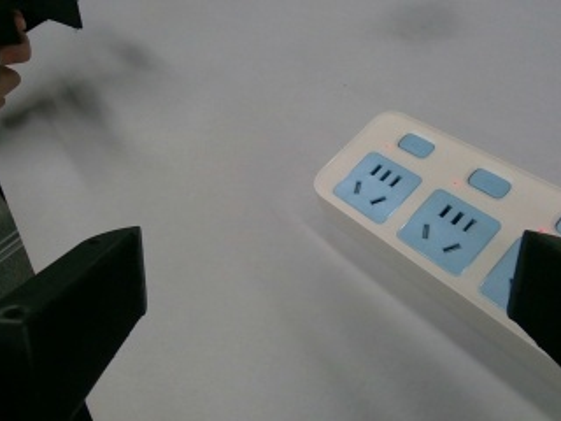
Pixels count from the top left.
In this image, the depth of point column 304, row 85 is roughly 30cm.
In this image, the depth of point column 453, row 53 is roughly 27cm.
The power strip at pixel column 451, row 228 sits 17cm from the camera.
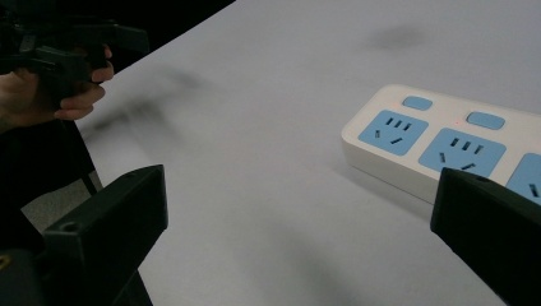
In this image, the depth of point column 461, row 247 is roughly 8cm.
In this image, the depth of the power strip at pixel column 447, row 149 is roughly 16cm.
Point column 124, row 125 sits 39cm from the camera.
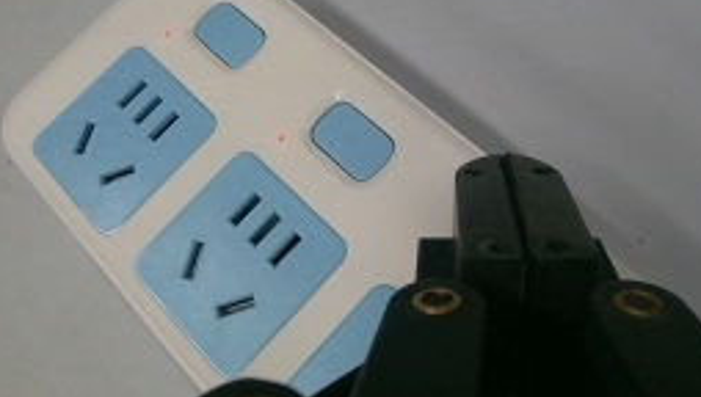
In this image, the depth of the power strip at pixel column 175, row 172 is roughly 14cm.
In this image, the depth of point column 605, row 210 is roughly 13cm.
Point column 92, row 365 sits 16cm from the camera.
